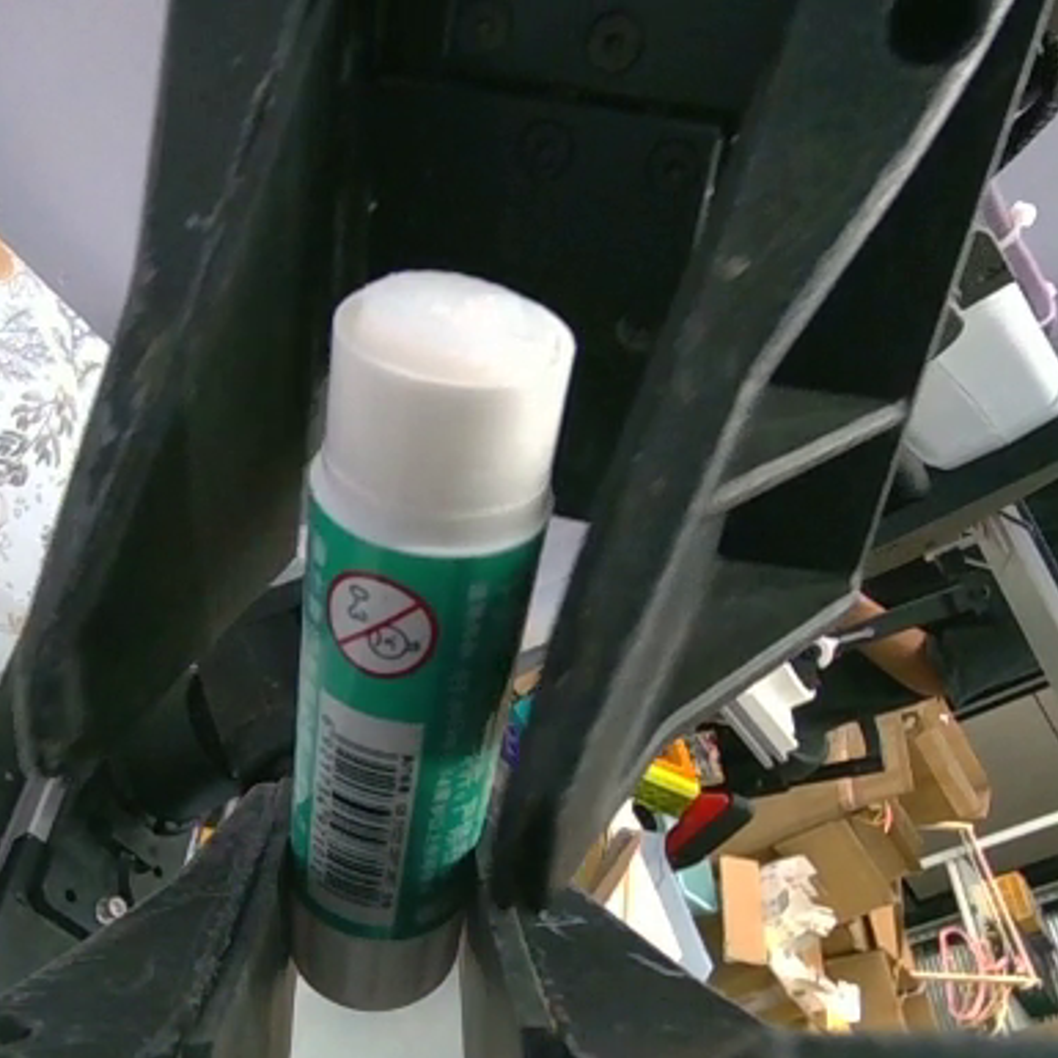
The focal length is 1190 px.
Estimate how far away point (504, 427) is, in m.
0.083
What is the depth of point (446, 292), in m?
0.086
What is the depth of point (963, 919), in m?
3.848
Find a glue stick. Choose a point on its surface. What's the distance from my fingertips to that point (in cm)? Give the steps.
Where the fingertips would meet: pixel (375, 807), depth ≈ 14.9 cm
Glue stick: pixel (449, 350), depth ≈ 8.1 cm
Ahead = object depth − fingertip depth = 8.1 − 14.9 = -6.8 cm
Right of the fingertips ≈ 0.6 cm
Down from the fingertips ≈ -4.0 cm
Straight-line distance = √(ahead² + right² + down²) = √((-6.8)² + 0.6² + (-4.0)²) = 7.9 cm
